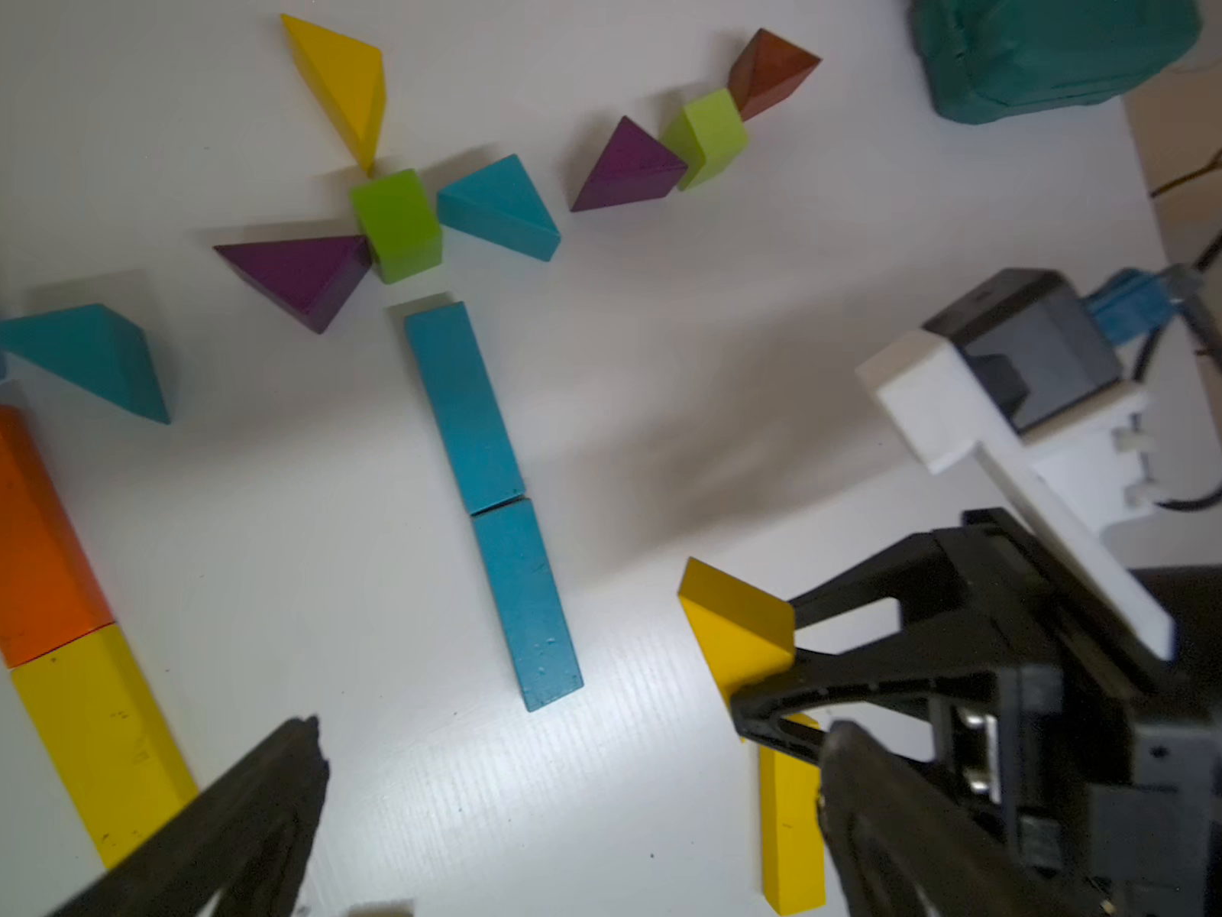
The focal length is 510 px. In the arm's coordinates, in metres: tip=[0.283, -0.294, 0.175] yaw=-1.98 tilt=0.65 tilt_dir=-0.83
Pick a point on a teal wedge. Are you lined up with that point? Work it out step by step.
Teal wedge: pixel (500, 206)
Going straight down, the gripper lands at: (473, 609)
Error right in the picture ≈ 0.004 m
Error up in the picture ≈ 0.173 m
Picture right, in the arm's axes = (cos(yaw), sin(yaw)) = (cos(-1.98), sin(-1.98)) = (-0.398, -0.917)
Picture up, in the arm's axes = (-sin(yaw), cos(yaw)) = (0.917, -0.398)
Move = error right × picture right + error up × picture up = 0.004 × (-0.398, -0.917) + 0.173 × (0.917, -0.398) = (0.157, -0.073) m
Target = tip + move = (0.283, -0.294) + (0.157, -0.073) = (0.440, -0.367) m
Length of the move = √(0.157² + (-0.073)²) = 0.173 m
Lined up (within 0.02 m)? 0.173 ≥ 0.02, so no
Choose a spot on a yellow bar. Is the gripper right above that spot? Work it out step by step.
Yellow bar: pixel (93, 738)
Going straight down, the gripper lands at: (473, 609)
Error right in the picture ≈ -0.142 m
Error up in the picture ≈ -0.037 m
Picture right, in the arm's axes = (cos(yaw), sin(yaw)) = (cos(-1.98), sin(-1.98)) = (-0.398, -0.917)
Picture up, in the arm's axes = (-sin(yaw), cos(yaw)) = (0.917, -0.398)
Move = error right × picture right + error up × picture up = -0.142 × (-0.398, -0.917) + (-0.037) × (0.917, -0.398) = (0.023, 0.145) m
Target = tip + move = (0.283, -0.294) + (0.023, 0.145) = (0.306, -0.149) m
Length of the move = √(0.023² + 0.145²) = 0.147 m
Lined up (within 0.02 m)? 0.147 ≥ 0.02, so no
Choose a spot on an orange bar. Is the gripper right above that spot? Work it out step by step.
Orange bar: pixel (0, 533)
Going straight down, the gripper lands at: (473, 609)
Error right in the picture ≈ -0.176 m
Error up in the picture ≈ 0.036 m
Picture right, in the arm's axes = (cos(yaw), sin(yaw)) = (cos(-1.98), sin(-1.98)) = (-0.398, -0.917)
Picture up, in the arm's axes = (-sin(yaw), cos(yaw)) = (0.917, -0.398)
Move = error right × picture right + error up × picture up = -0.176 × (-0.398, -0.917) + 0.036 × (0.917, -0.398) = (0.103, 0.147) m
Target = tip + move = (0.283, -0.294) + (0.103, 0.147) = (0.386, -0.147) m
Length of the move = √(0.103² + 0.147²) = 0.179 m
Lined up (within 0.02 m)? 0.179 ≥ 0.02, so no
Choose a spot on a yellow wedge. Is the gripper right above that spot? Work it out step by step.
Yellow wedge: pixel (341, 79)
Going straight down, the gripper lands at: (473, 609)
Error right in the picture ≈ -0.065 m
Error up in the picture ≈ 0.215 m
Picture right, in the arm's axes = (cos(yaw), sin(yaw)) = (cos(-1.98), sin(-1.98)) = (-0.398, -0.917)
Picture up, in the arm's axes = (-sin(yaw), cos(yaw)) = (0.917, -0.398)
Move = error right × picture right + error up × picture up = -0.065 × (-0.398, -0.917) + 0.215 × (0.917, -0.398) = (0.223, -0.026) m
Target = tip + move = (0.283, -0.294) + (0.223, -0.026) = (0.506, -0.320) m
Length of the move = √(0.223² + (-0.026)²) = 0.225 m
Lined up (within 0.02 m)? 0.225 ≥ 0.02, so no
